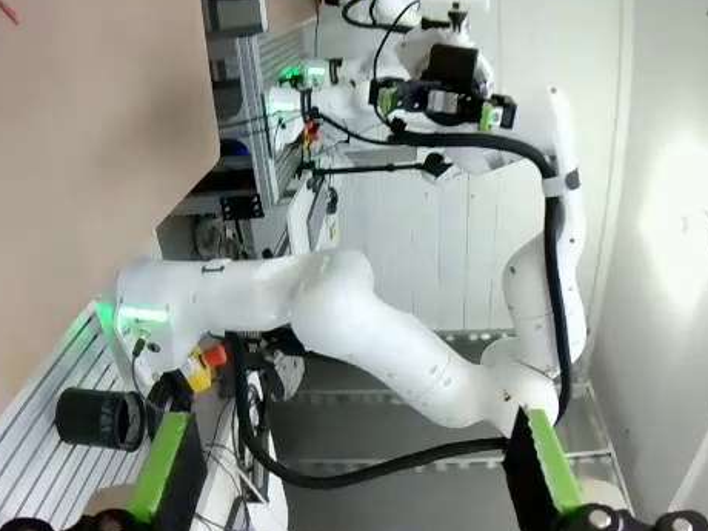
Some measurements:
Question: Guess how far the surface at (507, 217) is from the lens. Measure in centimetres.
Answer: It's about 372.9 centimetres away.

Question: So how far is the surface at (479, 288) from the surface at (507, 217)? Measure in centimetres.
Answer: Around 60.0 centimetres.

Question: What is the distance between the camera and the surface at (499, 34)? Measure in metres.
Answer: Estimated at 3.141 metres.

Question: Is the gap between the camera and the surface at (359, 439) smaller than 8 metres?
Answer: yes

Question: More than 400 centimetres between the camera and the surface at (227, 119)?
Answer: no

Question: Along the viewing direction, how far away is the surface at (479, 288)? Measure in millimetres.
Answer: Its depth is about 4042 millimetres.

